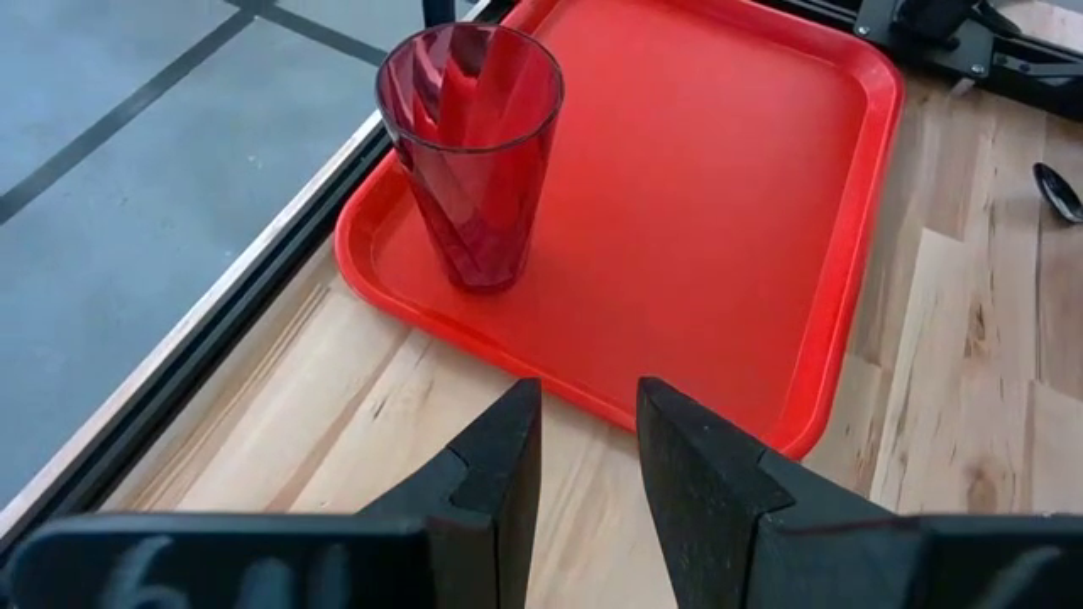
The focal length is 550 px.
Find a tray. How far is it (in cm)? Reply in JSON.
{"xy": [686, 286], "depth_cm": 40.3}
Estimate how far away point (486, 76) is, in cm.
30.0
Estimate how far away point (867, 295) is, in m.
0.412
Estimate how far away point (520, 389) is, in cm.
10.0
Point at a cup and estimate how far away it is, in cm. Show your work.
Position in the image: (467, 78)
Edges: (391, 136), (546, 172)
Apparent size = √((546 − 391)² + (172 − 136)²) = 159 px
Physical size ≈ 8.2 cm
Distance from the camera = focal length × physical size ÷ apparent size = 550 × 8.2 ÷ 159 = 28.4 cm
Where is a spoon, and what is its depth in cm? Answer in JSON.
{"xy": [1055, 186], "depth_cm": 45.7}
